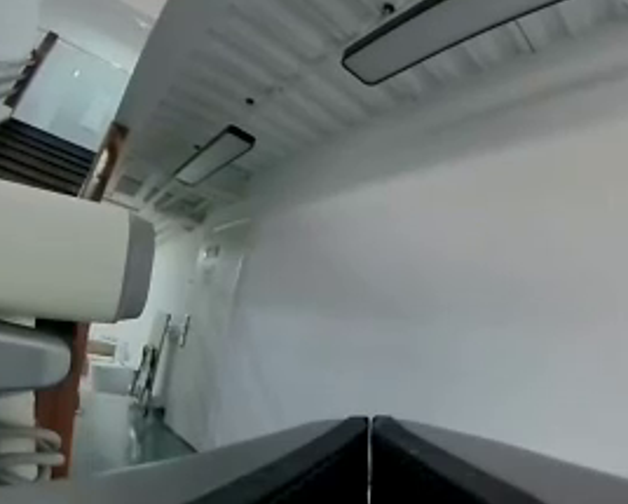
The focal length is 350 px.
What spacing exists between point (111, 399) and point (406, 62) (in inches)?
174.68

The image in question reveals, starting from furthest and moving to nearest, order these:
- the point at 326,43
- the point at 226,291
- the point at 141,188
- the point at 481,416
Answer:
the point at 141,188 > the point at 226,291 > the point at 326,43 > the point at 481,416

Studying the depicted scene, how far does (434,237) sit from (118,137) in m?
2.354

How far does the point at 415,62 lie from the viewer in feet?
3.729

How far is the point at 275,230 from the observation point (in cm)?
258.5

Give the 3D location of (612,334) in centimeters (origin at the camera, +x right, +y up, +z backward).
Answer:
(79.8, -22.7, -75.0)

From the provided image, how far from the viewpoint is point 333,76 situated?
183.4cm

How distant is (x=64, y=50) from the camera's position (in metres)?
2.433

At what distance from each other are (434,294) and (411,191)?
534mm

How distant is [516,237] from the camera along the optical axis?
1.089 metres

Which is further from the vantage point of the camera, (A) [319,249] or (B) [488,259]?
(A) [319,249]

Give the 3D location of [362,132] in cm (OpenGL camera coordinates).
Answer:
(28.1, 73.4, -211.0)

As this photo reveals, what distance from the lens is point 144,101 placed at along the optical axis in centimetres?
219.3

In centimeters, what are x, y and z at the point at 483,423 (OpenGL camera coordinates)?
(51.9, -54.5, -97.6)

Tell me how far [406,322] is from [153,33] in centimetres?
173.2

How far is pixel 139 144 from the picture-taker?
3174mm

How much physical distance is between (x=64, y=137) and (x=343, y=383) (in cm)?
384.9

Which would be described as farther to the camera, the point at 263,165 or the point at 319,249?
the point at 263,165

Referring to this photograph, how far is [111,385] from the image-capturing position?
4362mm

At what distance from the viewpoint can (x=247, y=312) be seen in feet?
8.311

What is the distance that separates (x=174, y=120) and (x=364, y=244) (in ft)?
6.203

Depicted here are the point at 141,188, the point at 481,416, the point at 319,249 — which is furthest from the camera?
the point at 141,188

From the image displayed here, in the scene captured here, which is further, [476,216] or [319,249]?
[319,249]
